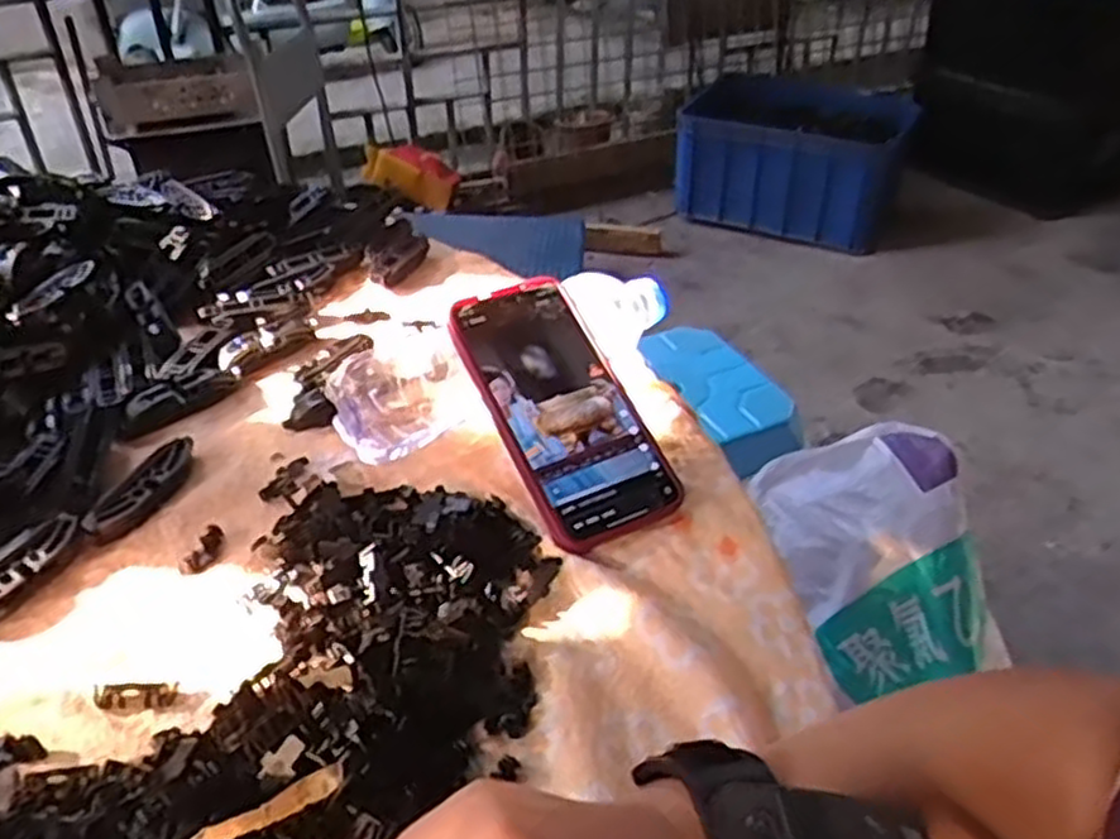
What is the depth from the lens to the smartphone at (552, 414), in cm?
49.0
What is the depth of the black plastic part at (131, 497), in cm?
48.1
